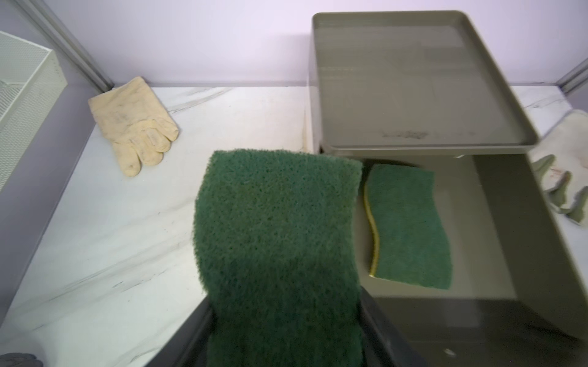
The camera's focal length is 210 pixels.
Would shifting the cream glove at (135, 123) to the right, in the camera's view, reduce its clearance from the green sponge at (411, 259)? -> Yes
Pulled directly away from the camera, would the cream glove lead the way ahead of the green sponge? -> Yes
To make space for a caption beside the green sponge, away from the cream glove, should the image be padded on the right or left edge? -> Right
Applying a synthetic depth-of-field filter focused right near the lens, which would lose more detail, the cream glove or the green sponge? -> The cream glove
